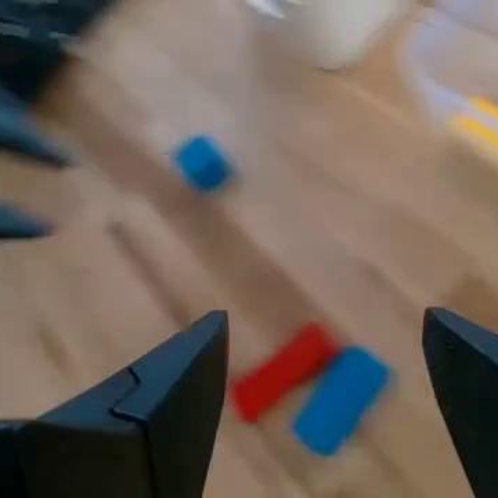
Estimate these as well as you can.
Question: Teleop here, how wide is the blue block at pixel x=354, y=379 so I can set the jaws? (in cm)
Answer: About 2.9 centimetres

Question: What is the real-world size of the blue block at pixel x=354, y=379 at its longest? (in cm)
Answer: About 6.2 centimetres

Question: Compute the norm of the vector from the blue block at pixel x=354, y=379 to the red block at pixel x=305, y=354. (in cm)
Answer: About 3.9 centimetres

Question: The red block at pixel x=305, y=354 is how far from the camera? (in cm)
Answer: About 28.2 centimetres

